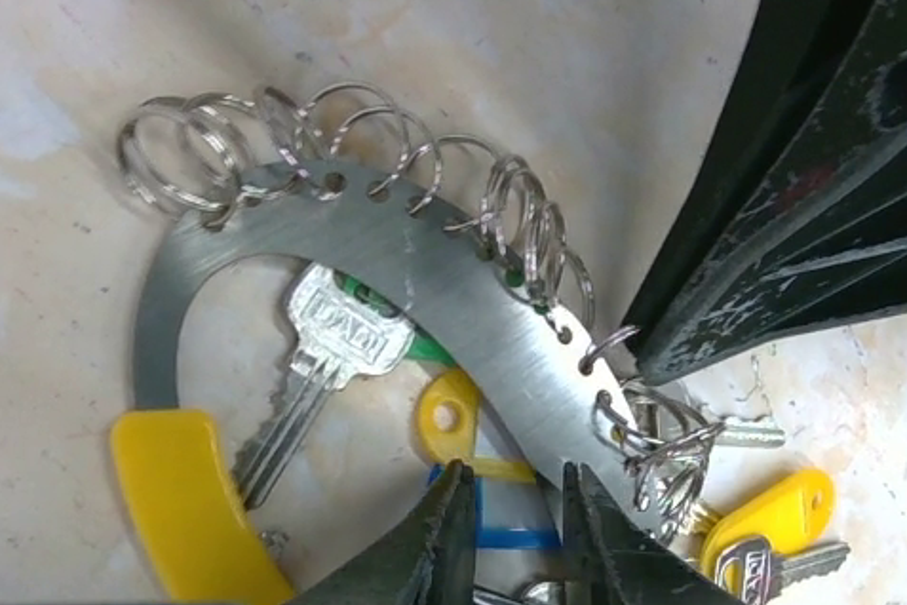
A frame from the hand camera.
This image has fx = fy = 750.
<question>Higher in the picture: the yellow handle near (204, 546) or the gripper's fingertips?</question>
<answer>the gripper's fingertips</answer>
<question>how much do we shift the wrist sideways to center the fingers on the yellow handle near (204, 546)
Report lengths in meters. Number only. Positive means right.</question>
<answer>-0.054</answer>
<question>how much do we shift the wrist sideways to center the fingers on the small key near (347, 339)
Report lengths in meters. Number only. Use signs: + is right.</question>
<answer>-0.034</answer>
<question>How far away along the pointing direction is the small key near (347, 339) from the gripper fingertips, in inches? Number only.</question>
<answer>0.7</answer>
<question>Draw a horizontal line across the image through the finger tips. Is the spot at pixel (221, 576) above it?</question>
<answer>no</answer>
